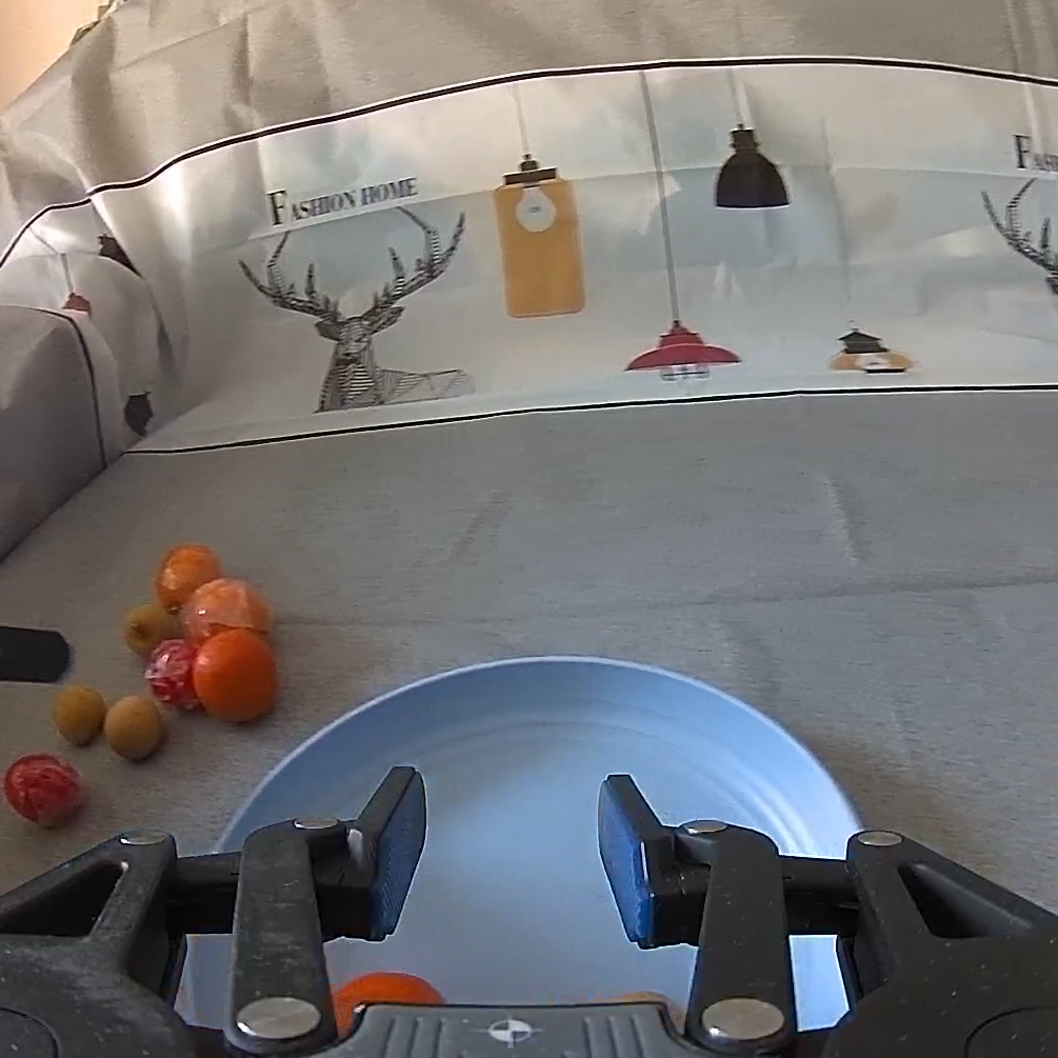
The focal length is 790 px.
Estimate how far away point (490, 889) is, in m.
0.234
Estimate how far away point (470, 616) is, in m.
0.353
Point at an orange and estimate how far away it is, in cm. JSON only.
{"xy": [236, 680], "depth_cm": 30.7}
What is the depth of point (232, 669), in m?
0.306
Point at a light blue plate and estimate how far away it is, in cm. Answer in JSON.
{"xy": [511, 913], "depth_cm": 22.7}
